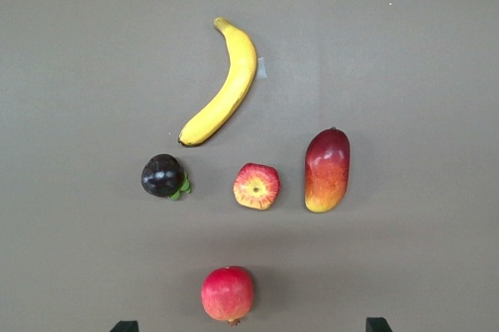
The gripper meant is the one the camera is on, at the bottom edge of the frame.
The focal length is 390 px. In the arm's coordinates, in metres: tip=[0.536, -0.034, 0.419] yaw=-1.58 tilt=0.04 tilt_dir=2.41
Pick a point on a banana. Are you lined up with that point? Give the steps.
Banana: pixel (220, 109)
Where the gripper would land: (280, 190)
Error right in the picture ~ -0.084 m
Error up in the picture ~ 0.123 m
Picture right, in the arm's axes = (cos(yaw), sin(yaw)) = (cos(-1.58), sin(-1.58)) = (-0.009, -1.000)
Picture up, in the arm's axes = (-sin(yaw), cos(yaw)) = (1.000, -0.009)
Move = error right * picture right + error up * picture up = -0.084 * (-0.009, -1.000) + 0.123 * (1.000, -0.009) = (0.124, 0.083) m
Goal = tip + move = (0.536, -0.034) + (0.124, 0.083) = (0.660, 0.049) m
Distance to move = sqrt(0.124**2 + 0.083**2) = 0.149 m
Lined up (within 0.02 m)? 0.149 >= 0.02, so no
